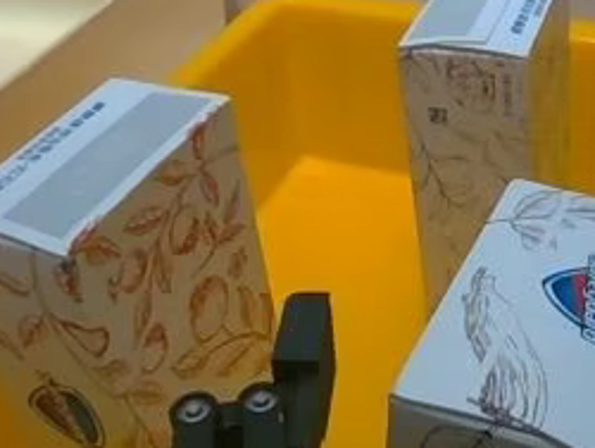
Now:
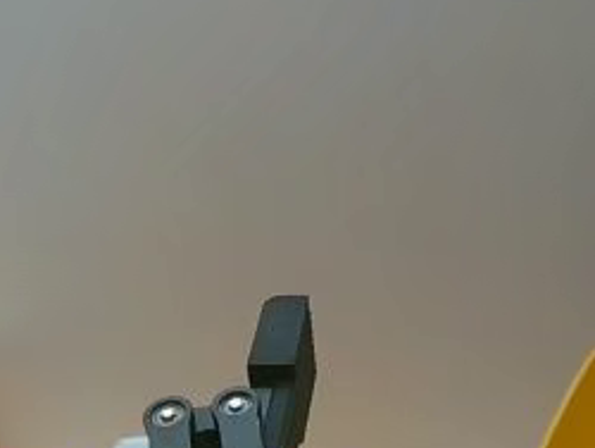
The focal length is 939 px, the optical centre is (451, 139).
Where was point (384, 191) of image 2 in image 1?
out of view
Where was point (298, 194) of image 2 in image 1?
out of view
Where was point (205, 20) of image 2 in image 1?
out of view
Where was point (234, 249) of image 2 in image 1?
out of view
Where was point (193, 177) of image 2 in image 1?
out of view
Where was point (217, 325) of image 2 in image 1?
out of view
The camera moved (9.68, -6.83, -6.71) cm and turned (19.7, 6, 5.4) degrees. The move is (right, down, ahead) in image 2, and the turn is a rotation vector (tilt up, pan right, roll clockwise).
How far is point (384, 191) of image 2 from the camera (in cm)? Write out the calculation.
Match in image 1: out of view, so can't triangulate
Estimated depth ≈ 43.3 cm
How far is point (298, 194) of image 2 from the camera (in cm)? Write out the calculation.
Match in image 1: out of view, so can't triangulate
Estimated depth ≈ 44.1 cm
